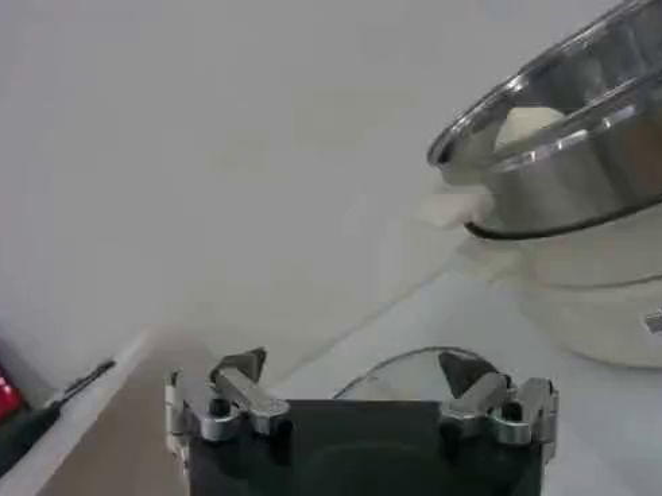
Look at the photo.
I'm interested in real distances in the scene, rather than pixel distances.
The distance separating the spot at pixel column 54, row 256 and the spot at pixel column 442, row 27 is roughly 0.67 m.
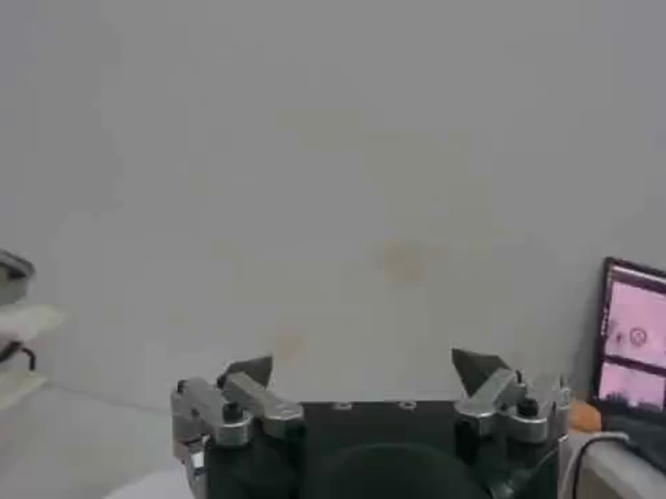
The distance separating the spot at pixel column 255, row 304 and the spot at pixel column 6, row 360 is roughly 0.33 m.
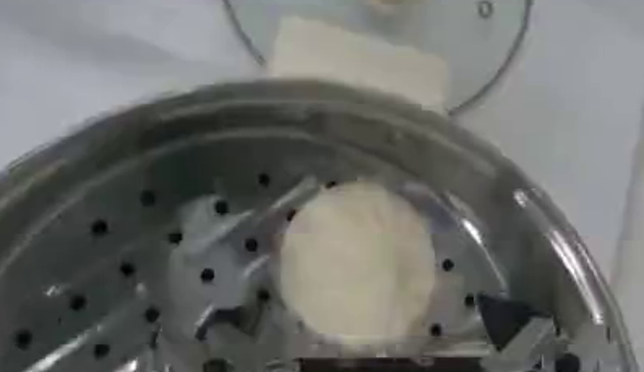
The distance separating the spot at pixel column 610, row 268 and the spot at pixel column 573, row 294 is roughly 0.29 m.
